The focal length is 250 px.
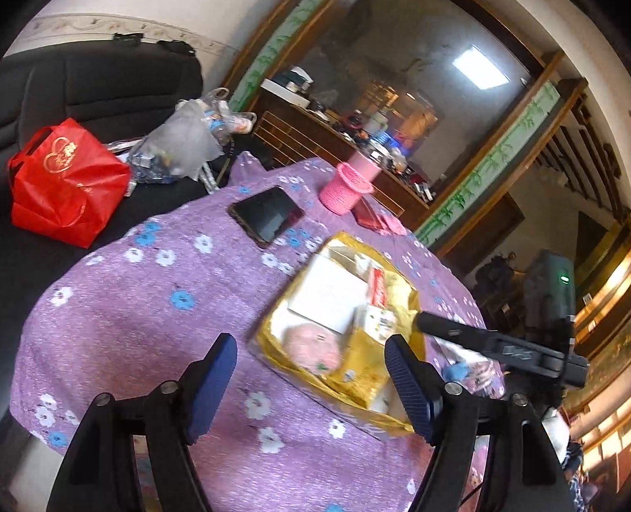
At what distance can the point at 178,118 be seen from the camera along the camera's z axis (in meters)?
0.68

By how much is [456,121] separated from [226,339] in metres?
1.63

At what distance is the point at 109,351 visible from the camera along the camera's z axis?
0.400 ft

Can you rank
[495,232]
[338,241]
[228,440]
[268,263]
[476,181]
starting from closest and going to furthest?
1. [228,440]
2. [268,263]
3. [338,241]
4. [476,181]
5. [495,232]

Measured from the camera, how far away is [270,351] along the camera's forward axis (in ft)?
0.62

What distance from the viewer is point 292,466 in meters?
0.14

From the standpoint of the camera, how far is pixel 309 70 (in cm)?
123.9

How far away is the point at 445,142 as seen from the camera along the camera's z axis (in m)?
1.26

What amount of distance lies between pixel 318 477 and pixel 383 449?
9.1cm

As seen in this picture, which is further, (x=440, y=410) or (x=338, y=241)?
(x=338, y=241)

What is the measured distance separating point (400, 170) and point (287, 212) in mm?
1140

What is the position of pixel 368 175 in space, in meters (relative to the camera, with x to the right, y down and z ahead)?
(0.115, -0.175, 0.517)

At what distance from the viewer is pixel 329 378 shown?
21.4 centimetres

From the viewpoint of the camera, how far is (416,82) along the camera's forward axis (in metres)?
1.13

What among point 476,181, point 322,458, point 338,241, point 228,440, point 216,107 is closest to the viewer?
point 228,440

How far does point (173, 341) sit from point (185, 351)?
0.042 ft

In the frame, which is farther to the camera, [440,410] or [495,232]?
[495,232]

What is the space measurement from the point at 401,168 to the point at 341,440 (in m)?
1.40

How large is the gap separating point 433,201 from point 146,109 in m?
1.53

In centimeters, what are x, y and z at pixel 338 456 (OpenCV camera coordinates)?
(2.2, 17.8, 17.0)

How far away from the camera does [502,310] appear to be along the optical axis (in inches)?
111.94

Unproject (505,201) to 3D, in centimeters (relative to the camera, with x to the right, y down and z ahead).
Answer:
(363.1, -109.6, 372.7)
